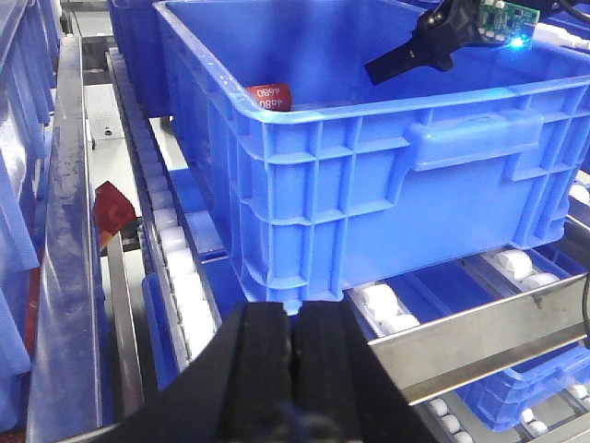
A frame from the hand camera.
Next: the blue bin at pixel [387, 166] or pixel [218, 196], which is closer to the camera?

blue bin at pixel [387, 166]

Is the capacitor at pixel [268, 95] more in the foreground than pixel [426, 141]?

no

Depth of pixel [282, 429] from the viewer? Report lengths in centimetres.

6.9

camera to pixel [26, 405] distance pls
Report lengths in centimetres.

26.6

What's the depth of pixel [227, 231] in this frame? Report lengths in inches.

16.3

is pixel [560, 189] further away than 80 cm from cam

no

